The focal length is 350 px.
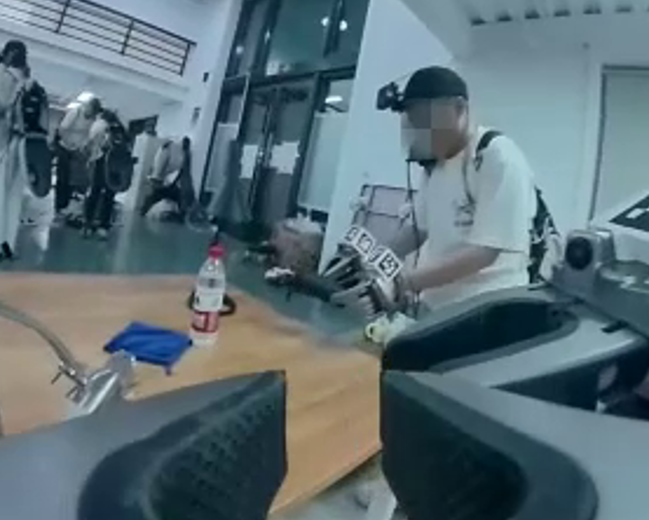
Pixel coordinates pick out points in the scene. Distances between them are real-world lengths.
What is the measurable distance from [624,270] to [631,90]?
3082mm

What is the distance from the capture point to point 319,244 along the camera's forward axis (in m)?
3.69

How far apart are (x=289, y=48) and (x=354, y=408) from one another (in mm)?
4917

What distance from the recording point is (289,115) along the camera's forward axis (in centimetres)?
430.7

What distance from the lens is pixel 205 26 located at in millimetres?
5270

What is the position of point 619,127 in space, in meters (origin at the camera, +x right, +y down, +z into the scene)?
(2.218, -0.918, 2.050)

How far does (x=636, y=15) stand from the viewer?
1700mm

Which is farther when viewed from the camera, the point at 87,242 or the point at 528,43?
the point at 87,242

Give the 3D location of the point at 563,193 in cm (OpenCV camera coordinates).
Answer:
(175.9, -44.6, 226.8)

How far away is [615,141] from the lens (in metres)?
2.08

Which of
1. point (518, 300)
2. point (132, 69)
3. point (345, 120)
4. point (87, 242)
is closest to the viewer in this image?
point (518, 300)

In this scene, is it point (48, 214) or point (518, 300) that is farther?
point (48, 214)

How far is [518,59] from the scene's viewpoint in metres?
2.35

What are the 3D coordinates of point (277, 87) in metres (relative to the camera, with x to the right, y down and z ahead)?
(-0.656, -2.345, 4.442)

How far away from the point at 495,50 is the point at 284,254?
2807 mm

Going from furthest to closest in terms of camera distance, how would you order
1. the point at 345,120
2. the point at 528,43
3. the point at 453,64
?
the point at 345,120
the point at 453,64
the point at 528,43

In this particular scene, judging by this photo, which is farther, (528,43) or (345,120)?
(345,120)

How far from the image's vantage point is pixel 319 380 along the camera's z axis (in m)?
0.77

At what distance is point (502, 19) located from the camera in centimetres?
232.3

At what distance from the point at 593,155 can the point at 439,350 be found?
9.193ft

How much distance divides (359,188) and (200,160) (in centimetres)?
329.5

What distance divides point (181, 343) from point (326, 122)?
366.7 centimetres

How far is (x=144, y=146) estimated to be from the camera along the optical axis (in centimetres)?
531.5
